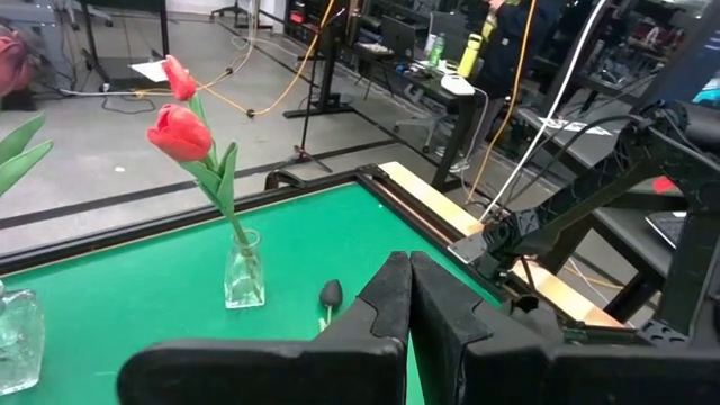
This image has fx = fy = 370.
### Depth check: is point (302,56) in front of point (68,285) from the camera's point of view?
No.

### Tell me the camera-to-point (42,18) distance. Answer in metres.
2.26

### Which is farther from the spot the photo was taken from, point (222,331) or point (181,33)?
point (181,33)

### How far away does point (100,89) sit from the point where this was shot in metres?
2.64

